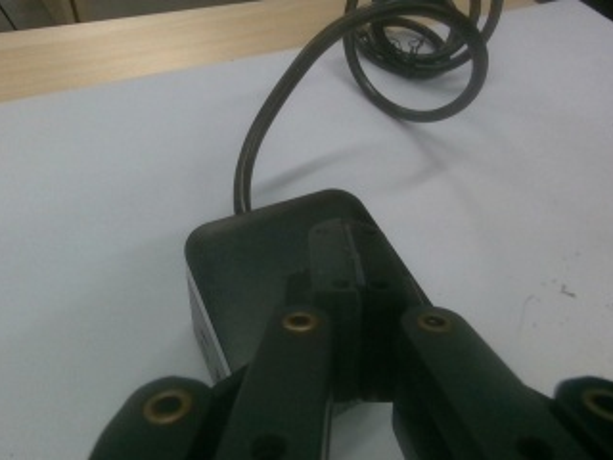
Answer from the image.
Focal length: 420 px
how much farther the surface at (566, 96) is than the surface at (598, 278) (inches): 3.9
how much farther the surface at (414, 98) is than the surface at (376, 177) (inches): 2.0
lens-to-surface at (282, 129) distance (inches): 9.3
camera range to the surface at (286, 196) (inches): 8.2
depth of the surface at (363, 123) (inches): 9.9
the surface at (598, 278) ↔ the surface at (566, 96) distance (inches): 6.6
